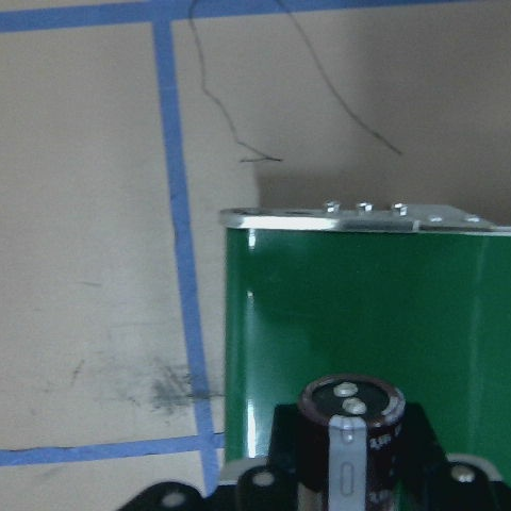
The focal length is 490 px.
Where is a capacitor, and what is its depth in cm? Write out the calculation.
Pixel: (349, 426)
Edges: (297, 441), (399, 443)
Size in the image = √((399 − 297)² + (443 − 441)²) = 102 px
Real size ≈ 2.8 cm
Distance from the camera = focal length × real size / size in the image = 490 × 2.8 / 102 = 13.5 cm
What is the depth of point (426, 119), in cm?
26.4
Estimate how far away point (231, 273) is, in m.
0.219
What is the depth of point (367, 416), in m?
0.132
